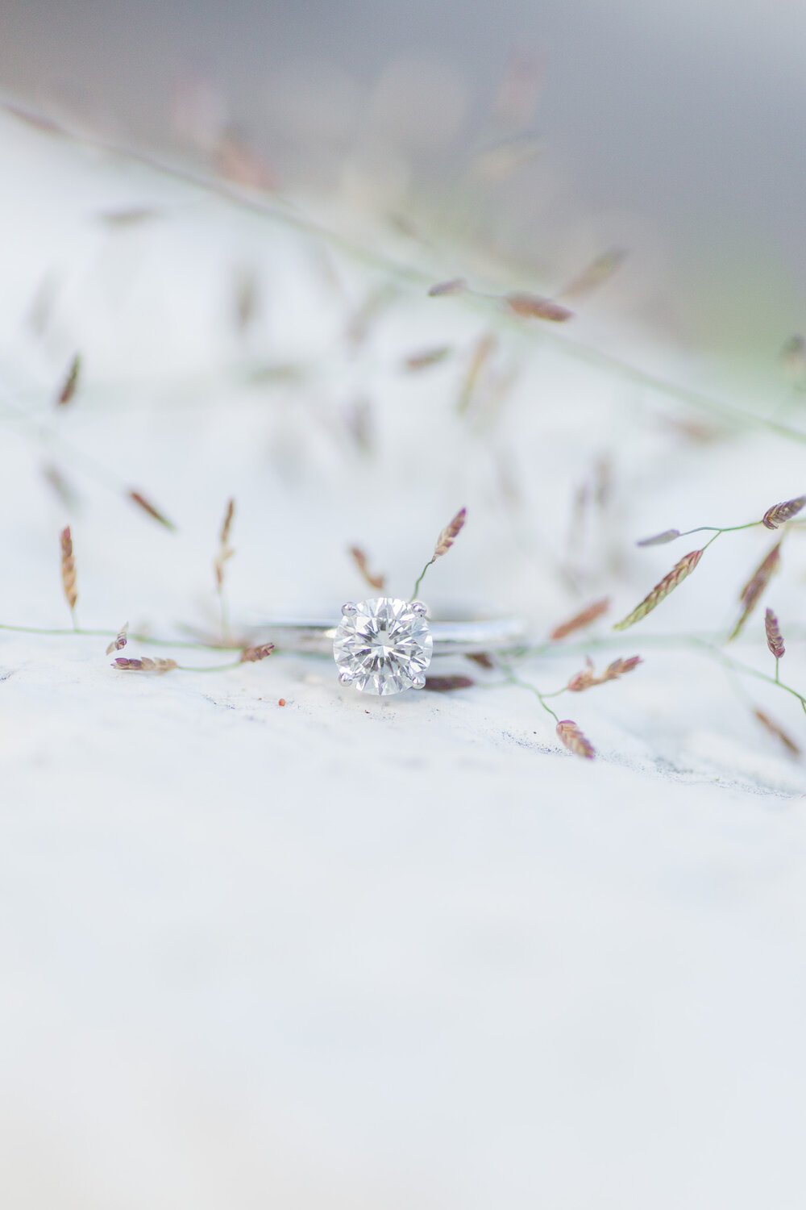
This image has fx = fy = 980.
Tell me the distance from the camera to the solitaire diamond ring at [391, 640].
2.6 inches
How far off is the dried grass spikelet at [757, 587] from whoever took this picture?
2.5 inches
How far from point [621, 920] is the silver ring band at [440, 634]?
1.1 inches
